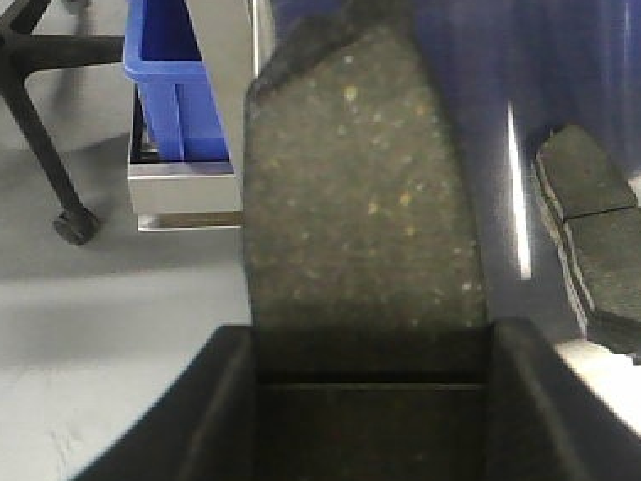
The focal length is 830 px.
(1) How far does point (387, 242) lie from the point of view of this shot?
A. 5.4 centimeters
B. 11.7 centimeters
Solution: B
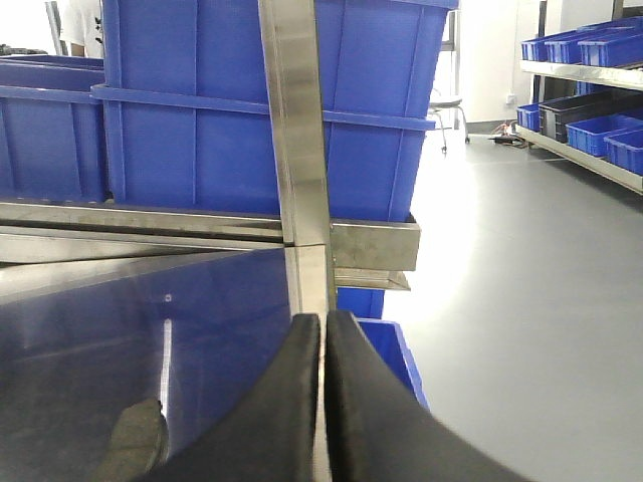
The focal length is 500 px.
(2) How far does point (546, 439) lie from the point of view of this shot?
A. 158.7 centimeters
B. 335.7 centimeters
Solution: A
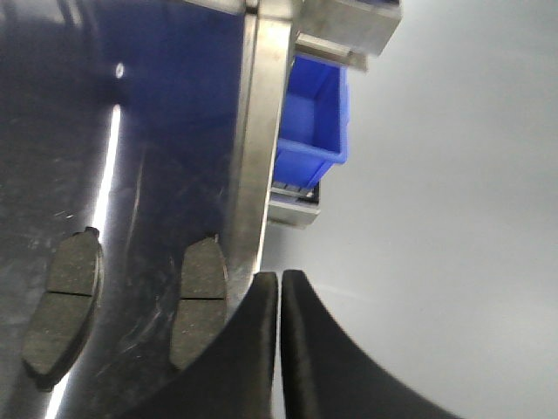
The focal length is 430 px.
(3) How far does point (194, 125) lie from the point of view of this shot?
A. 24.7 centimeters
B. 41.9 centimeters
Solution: B
